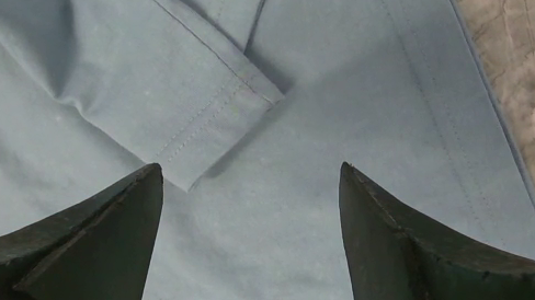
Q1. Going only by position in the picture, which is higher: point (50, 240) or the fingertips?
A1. the fingertips

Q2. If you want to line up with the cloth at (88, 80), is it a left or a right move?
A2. left

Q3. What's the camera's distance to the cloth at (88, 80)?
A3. around 22.9 cm

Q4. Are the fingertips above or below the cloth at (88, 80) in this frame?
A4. below

